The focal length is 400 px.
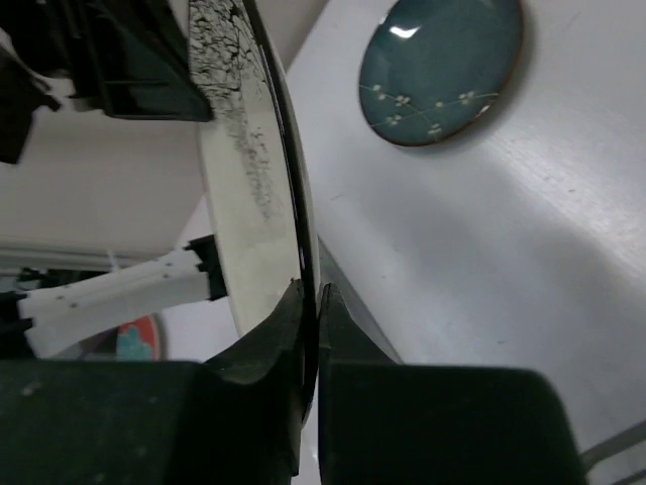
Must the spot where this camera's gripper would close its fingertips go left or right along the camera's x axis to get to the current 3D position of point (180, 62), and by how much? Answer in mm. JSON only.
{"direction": "left", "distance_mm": 91}

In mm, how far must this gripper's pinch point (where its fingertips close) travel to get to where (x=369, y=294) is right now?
379

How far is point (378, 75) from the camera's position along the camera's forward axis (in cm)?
53.1

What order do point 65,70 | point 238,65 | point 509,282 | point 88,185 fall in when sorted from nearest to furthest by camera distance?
point 238,65
point 65,70
point 509,282
point 88,185

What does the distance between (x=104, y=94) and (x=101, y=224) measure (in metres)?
0.578

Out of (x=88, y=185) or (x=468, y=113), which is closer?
(x=468, y=113)

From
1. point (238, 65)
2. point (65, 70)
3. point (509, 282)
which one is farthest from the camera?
point (509, 282)

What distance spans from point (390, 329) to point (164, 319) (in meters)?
0.606

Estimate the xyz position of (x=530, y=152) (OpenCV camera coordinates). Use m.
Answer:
(0.203, -0.089, 0.402)

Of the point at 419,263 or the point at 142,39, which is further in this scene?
the point at 419,263

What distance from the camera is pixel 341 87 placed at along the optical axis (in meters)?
0.597

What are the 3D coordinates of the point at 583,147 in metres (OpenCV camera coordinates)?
(0.238, -0.087, 0.369)

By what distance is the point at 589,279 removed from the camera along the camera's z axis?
0.354 meters

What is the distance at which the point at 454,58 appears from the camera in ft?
1.514

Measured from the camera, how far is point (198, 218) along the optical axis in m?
0.832

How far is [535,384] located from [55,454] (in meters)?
0.038

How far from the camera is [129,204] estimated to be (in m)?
0.759

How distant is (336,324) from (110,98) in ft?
0.843

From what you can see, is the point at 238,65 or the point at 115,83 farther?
the point at 115,83

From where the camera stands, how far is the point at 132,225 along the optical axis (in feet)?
2.614

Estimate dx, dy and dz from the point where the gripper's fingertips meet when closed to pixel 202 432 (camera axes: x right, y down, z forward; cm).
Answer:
(-0.7, 0.0, -11.1)

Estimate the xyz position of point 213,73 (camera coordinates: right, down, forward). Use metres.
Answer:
(-0.066, -0.093, 0.220)

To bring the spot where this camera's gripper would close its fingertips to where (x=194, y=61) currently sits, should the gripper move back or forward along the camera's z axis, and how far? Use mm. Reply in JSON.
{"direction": "forward", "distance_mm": 85}

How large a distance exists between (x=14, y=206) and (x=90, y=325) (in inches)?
14.75

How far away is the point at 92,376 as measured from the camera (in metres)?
0.033

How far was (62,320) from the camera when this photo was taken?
416 millimetres

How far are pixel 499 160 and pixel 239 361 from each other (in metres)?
0.413
